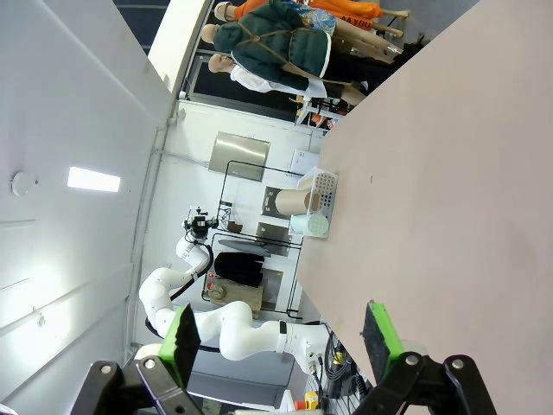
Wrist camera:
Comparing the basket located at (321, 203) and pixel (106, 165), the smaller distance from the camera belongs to the basket located at (321, 203).
